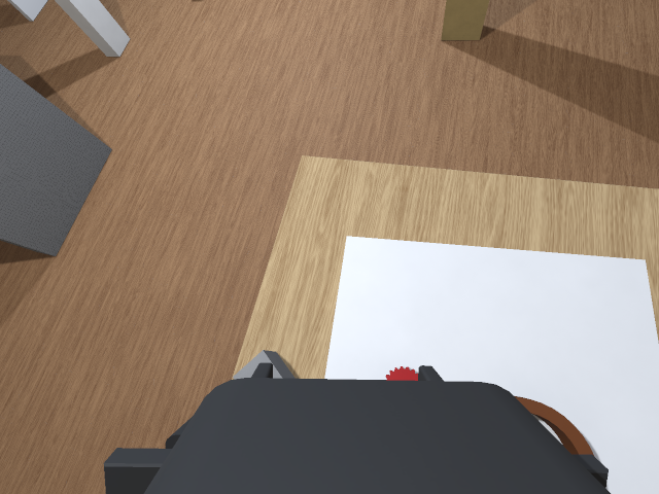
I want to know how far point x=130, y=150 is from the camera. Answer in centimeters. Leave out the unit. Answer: 140.4
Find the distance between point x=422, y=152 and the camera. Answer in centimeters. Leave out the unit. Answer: 111.9
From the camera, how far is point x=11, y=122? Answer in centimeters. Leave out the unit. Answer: 107.4
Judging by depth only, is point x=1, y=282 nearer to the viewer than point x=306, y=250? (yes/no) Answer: no
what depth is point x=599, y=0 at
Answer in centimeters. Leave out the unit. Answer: 119.8
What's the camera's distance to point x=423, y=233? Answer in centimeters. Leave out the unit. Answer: 35.4
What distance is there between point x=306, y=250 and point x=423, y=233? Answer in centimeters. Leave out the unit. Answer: 13.4
